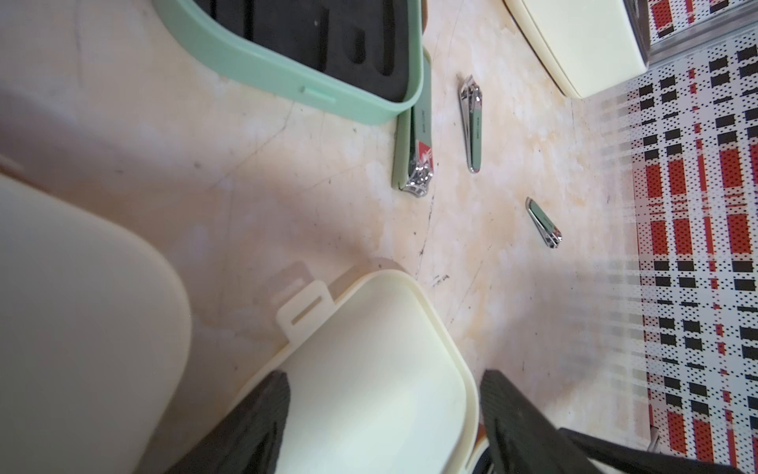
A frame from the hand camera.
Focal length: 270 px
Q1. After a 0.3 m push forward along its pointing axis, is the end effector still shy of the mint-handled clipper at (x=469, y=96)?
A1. No

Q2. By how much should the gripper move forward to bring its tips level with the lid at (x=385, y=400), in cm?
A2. 1.6

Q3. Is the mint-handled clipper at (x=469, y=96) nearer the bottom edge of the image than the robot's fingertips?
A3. No

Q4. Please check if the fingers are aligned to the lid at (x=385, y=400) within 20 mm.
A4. No

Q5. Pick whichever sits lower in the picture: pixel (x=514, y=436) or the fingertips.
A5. Pixel (x=514, y=436)

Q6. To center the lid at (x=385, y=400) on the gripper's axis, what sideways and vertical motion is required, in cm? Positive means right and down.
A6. [0.2, 3.4]

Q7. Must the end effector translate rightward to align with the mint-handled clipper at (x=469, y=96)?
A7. Yes

